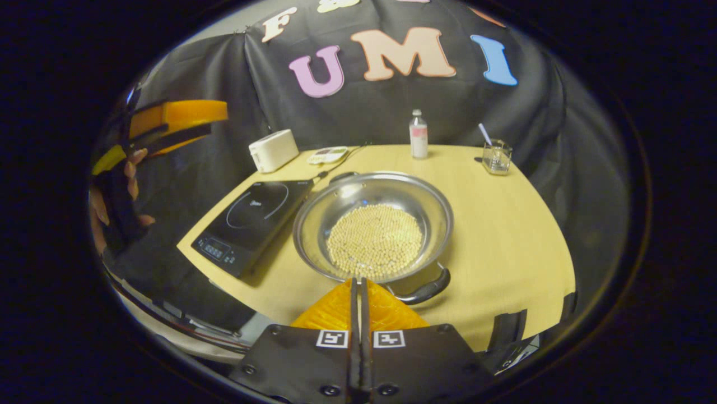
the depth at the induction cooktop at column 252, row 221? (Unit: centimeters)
36.5 centimeters
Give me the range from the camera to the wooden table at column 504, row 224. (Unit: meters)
0.299 meters
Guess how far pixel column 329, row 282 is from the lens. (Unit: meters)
0.276 meters
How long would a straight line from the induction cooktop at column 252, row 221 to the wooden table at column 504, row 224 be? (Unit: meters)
0.570 meters
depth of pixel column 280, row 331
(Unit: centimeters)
6.0 centimeters
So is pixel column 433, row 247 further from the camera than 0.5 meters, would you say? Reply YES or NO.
NO
